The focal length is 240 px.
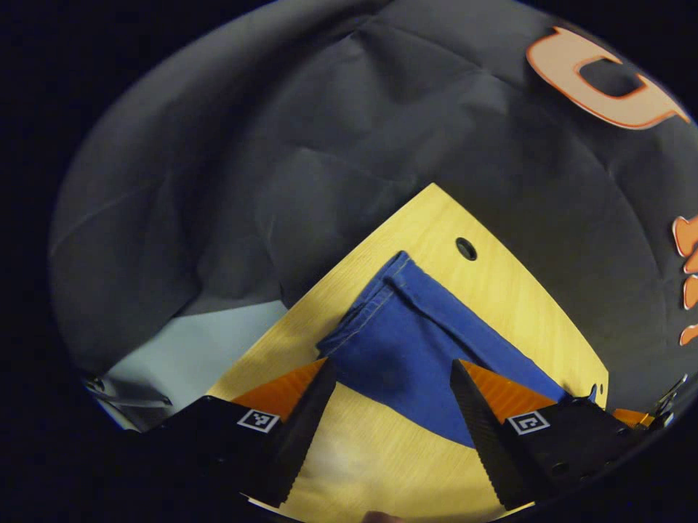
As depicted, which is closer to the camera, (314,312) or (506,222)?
(314,312)

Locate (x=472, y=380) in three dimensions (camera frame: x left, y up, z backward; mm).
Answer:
(-66, -77, -101)

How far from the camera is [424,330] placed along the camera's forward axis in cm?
25.9

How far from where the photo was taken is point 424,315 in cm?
27.2

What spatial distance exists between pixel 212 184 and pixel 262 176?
124 millimetres

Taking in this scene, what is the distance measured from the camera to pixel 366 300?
10.33 inches

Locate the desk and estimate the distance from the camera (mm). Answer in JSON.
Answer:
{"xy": [504, 290], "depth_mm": 377}

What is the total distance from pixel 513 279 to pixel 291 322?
0.455m

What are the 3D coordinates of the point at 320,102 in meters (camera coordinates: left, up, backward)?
(0.079, 0.363, -0.369)

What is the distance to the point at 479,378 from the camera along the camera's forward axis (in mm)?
101

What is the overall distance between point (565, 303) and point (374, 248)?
568mm

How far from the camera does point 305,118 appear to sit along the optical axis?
1.300ft

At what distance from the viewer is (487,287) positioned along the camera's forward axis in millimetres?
363

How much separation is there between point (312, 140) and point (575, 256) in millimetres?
657

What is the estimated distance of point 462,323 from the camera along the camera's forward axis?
0.286 meters

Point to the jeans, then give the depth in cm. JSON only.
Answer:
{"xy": [409, 349], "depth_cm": 24.0}

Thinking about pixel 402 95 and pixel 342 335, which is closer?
pixel 342 335

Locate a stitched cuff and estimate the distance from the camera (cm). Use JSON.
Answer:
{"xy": [380, 294], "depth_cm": 27.3}

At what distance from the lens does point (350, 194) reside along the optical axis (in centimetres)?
55.8

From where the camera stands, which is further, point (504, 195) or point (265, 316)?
point (265, 316)
